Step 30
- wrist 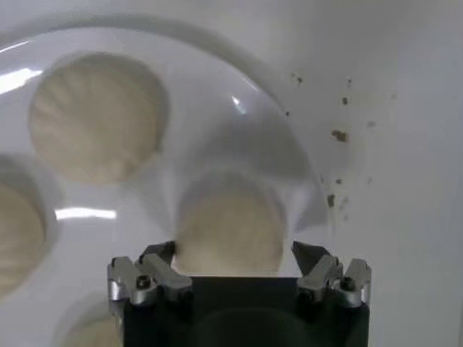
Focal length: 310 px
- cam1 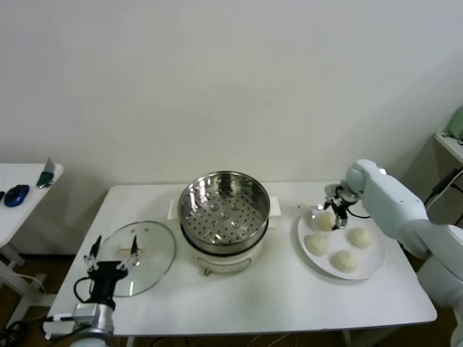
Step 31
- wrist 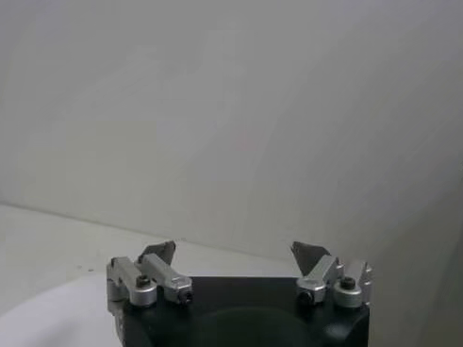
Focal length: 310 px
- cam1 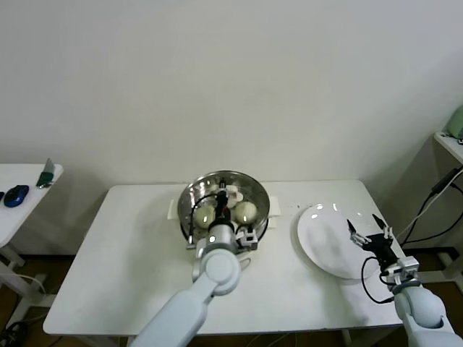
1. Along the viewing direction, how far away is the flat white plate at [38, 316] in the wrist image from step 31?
29.5 centimeters
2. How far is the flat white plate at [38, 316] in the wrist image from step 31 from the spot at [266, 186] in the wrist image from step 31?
36.6 centimeters
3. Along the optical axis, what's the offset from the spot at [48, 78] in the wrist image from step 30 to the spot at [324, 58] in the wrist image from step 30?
5.9 centimeters
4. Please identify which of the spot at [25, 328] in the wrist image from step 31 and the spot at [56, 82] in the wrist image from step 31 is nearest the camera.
the spot at [25, 328] in the wrist image from step 31
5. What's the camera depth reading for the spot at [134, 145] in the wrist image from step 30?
22.0 centimeters
